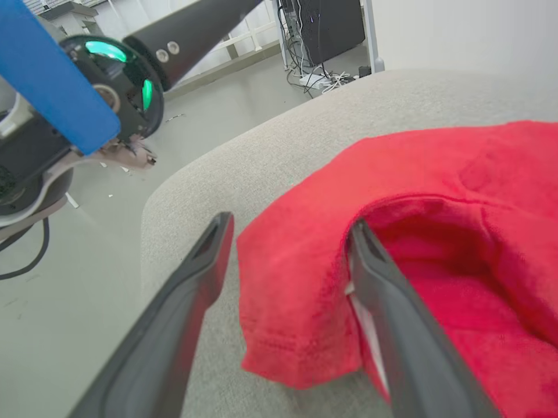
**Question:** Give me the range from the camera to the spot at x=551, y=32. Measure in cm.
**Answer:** 45.6 cm

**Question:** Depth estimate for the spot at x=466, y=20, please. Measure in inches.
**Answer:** 23.0 in

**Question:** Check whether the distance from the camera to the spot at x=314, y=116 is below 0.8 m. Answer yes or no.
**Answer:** yes

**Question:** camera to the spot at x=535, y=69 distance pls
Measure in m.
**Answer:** 0.506 m

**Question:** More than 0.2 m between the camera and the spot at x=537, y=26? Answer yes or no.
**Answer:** yes

